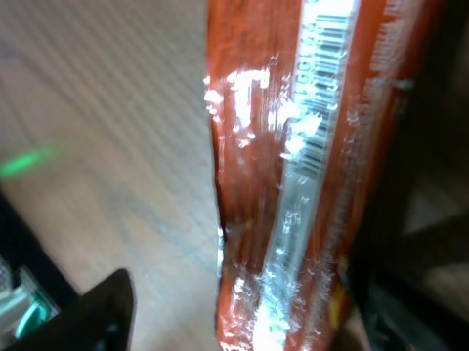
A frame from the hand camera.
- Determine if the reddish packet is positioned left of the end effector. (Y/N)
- N
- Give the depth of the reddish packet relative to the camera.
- about 5.3 cm
